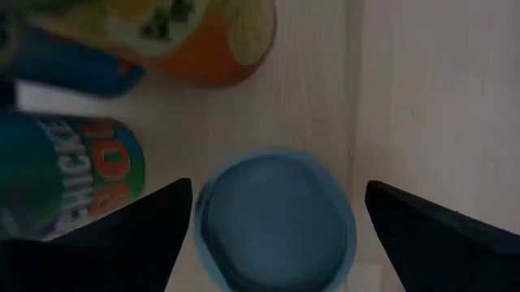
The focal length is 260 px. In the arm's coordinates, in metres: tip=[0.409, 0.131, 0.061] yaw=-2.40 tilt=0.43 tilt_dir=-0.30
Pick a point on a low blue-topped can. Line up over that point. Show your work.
Low blue-topped can: at (276, 219)
Going straight down, the gripper lands at: (286, 194)
Gap right in the picture: about -0.002 m
Gap up in the picture: about -0.009 m
Picture right, in the arm's axes = (cos(yaw), sin(yaw)) = (cos(-2.40), sin(-2.40)) = (-0.737, -0.675)
Picture up, in the arm's axes = (-sin(yaw), cos(yaw)) = (0.675, -0.737)
Move = gap right * picture right + gap up * picture up = -0.002 * (-0.737, -0.675) + (-0.009) * (0.675, -0.737) = (-0.005, 0.008) m
Goal = tip + move = (0.409, 0.131) + (-0.005, 0.008) = (0.404, 0.139) m
Length of the move = sqrt((-0.005)^2 + 0.008^2) = 0.009 m
Lined up to begin with (within 0.02 m)? 0.009 < 0.02, so yes
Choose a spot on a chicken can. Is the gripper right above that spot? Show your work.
Chicken can: at (73, 175)
Going straight down, the gripper lands at: (286, 194)
Gap right in the picture: about -0.071 m
Gap up in the picture: about 0.010 m
Picture right, in the arm's axes = (cos(yaw), sin(yaw)) = (cos(-2.40), sin(-2.40)) = (-0.737, -0.675)
Picture up, in the arm's axes = (-sin(yaw), cos(yaw)) = (0.675, -0.737)
Move = gap right * picture right + gap up * picture up = -0.071 * (-0.737, -0.675) + 0.010 * (0.675, -0.737) = (0.059, 0.041) m
Goal = tip + move = (0.409, 0.131) + (0.059, 0.041) = (0.468, 0.172) m
Length of the move = sqrt(0.059^2 + 0.041^2) = 0.072 m
Lined up (within 0.02 m)? 0.072 >= 0.02, so no
